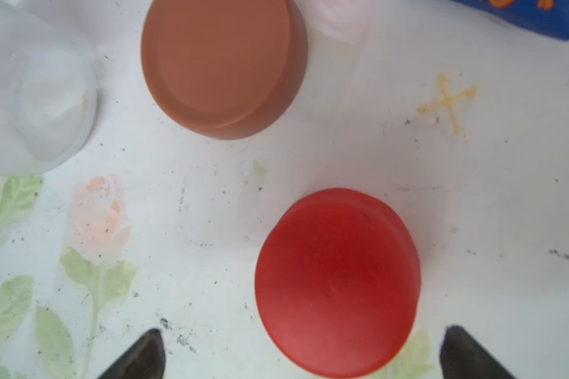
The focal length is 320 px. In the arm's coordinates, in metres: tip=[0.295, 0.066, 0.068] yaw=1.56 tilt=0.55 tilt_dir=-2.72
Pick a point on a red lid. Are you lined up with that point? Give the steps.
Red lid: pixel (337, 274)
Going straight down, the gripper lands at: (324, 302)
Error right in the picture ≈ 0.006 m
Error up in the picture ≈ 0.011 m
Picture right, in the arm's axes = (cos(yaw), sin(yaw)) = (cos(1.56), sin(1.56)) = (0.011, 1.000)
Picture up, in the arm's axes = (-sin(yaw), cos(yaw)) = (-1.000, 0.011)
Move = error right * picture right + error up * picture up = 0.006 * (0.011, 1.000) + 0.011 * (-1.000, 0.011) = (-0.011, 0.006) m
New position = tip + move = (0.295, 0.066) + (-0.011, 0.006) = (0.284, 0.072) m
Length of the move = sqrt((-0.011)^2 + 0.006^2) = 0.013 m
Lined up (within 0.02 m)? 0.013 < 0.02, so yes
